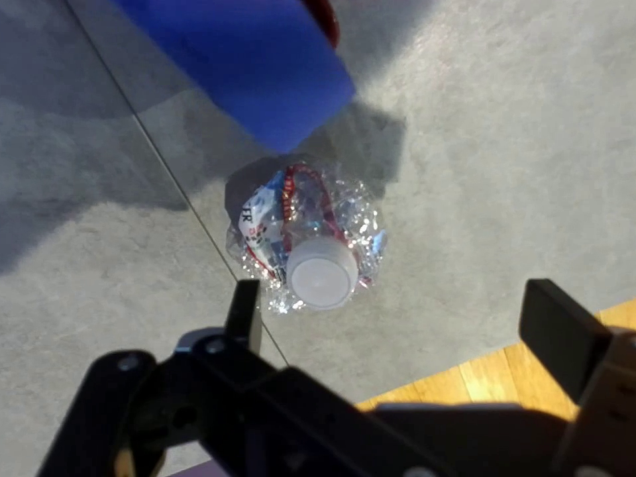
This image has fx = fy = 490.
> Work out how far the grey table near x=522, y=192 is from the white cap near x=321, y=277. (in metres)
0.123
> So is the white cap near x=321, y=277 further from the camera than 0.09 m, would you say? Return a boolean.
true
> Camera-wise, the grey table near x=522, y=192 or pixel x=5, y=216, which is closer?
pixel x=5, y=216
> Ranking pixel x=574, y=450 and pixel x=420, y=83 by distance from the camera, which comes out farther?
pixel x=420, y=83
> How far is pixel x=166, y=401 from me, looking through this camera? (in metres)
0.109
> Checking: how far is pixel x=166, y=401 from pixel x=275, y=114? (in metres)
0.069
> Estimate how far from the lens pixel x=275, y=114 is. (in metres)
0.107
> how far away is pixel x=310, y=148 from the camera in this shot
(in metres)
0.222
